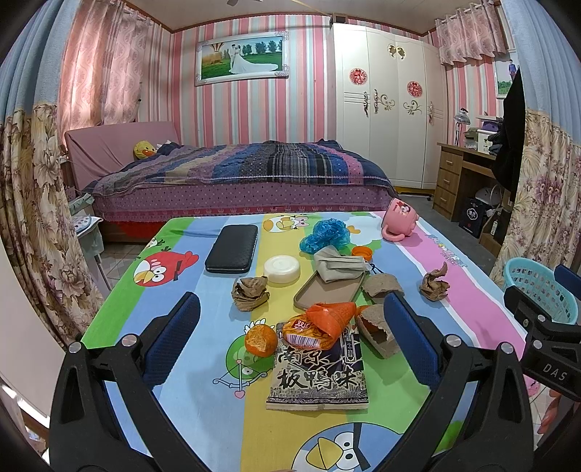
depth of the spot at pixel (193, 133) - 283 centimetres
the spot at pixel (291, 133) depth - 289 centimetres
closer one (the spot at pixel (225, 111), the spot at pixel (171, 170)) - the spot at pixel (171, 170)
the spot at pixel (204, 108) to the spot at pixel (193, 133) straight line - 41 centimetres
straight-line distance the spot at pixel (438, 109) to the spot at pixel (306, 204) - 248 centimetres
